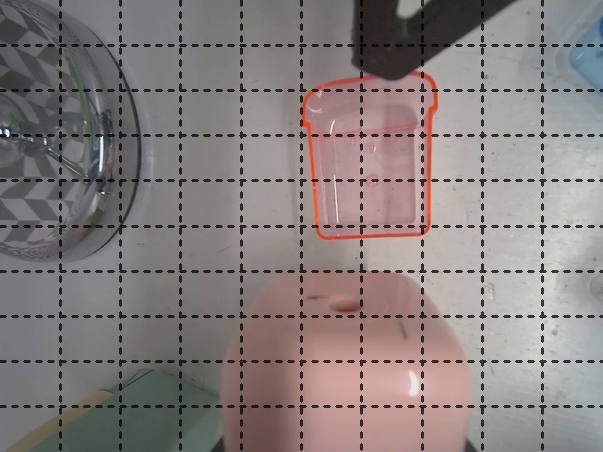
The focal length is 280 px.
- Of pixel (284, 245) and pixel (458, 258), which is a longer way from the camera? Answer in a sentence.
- Comparing how far pixel (284, 245) and pixel (458, 258) are from the camera, the farther is pixel (284, 245).
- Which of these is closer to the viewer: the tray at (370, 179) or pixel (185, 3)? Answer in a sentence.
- Checking the tray at (370, 179) against pixel (185, 3), the one with less depth is the tray at (370, 179).
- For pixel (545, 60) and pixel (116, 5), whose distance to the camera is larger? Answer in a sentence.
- Ranking pixel (545, 60) and pixel (116, 5) by depth, the farther comes out as pixel (116, 5).
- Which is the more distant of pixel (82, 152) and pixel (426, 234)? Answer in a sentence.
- Of pixel (82, 152) and pixel (426, 234), the more remote from the camera is pixel (82, 152).
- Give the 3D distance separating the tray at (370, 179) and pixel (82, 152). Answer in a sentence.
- A string stretched from the tray at (370, 179) to pixel (82, 152) would measure 17.7cm.
